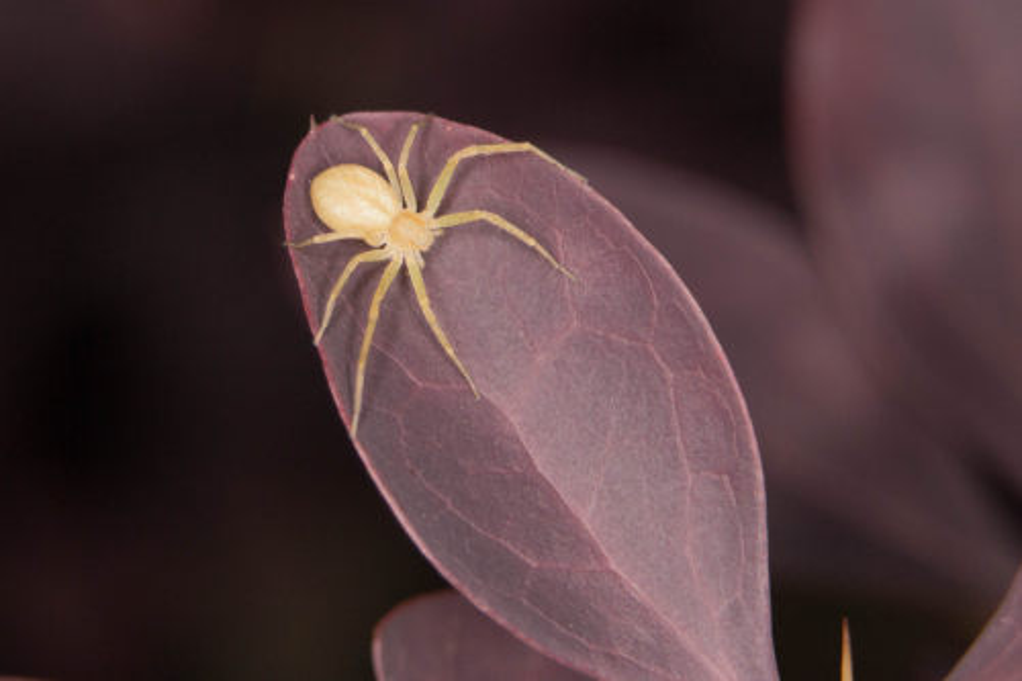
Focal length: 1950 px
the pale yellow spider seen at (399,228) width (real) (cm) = 1.1
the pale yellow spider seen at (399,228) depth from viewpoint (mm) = 79
